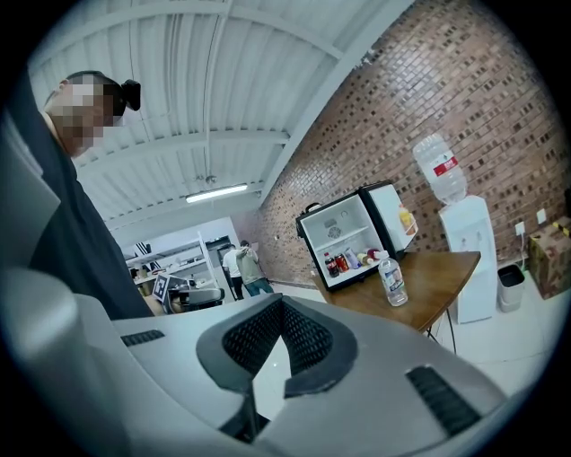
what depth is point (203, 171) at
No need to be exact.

By my estimate, point (203, 171) is 221 cm from the camera.

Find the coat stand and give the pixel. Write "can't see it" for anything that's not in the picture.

can't see it

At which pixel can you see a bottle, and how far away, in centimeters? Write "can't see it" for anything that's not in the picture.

(390, 279), 37 cm

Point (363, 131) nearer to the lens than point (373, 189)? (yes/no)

No.

